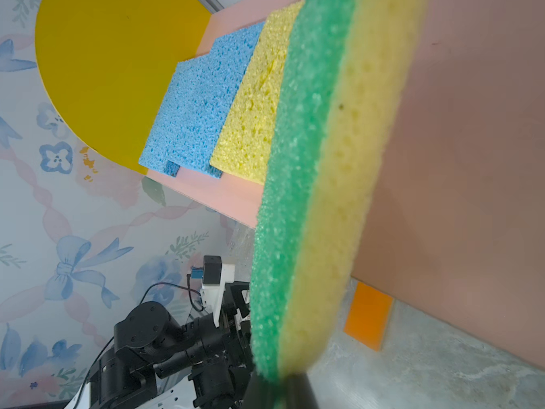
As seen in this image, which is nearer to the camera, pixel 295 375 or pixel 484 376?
pixel 295 375

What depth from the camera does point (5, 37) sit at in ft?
1.607

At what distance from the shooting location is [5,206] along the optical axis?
524 mm

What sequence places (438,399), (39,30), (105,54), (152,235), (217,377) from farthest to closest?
(152,235) > (217,377) > (438,399) > (105,54) > (39,30)

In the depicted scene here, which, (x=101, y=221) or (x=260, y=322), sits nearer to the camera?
(x=260, y=322)

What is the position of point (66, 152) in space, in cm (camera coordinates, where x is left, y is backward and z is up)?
(42.3, -57.2, 10.1)

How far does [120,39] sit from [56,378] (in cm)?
75.3

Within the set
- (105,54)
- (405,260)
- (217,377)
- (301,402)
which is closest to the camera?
(301,402)

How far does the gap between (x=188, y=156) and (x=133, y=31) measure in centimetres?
15.7

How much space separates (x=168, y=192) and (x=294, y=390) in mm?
723

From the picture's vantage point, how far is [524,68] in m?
0.102

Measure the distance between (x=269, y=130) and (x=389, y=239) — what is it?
0.097 meters

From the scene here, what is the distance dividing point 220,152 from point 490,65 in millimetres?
159

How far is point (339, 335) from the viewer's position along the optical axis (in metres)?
0.525

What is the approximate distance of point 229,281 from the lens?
392 millimetres

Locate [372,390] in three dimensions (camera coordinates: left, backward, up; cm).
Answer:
(-17.4, -45.7, -30.2)

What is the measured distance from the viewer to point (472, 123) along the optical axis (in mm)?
109

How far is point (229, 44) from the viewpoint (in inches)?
9.67

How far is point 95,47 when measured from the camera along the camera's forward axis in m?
0.271

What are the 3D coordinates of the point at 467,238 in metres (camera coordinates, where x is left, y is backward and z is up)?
(-0.073, -0.098, -0.012)

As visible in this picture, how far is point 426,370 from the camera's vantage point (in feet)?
1.366

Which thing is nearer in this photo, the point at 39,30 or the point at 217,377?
the point at 39,30

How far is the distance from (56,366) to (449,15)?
90.4 centimetres
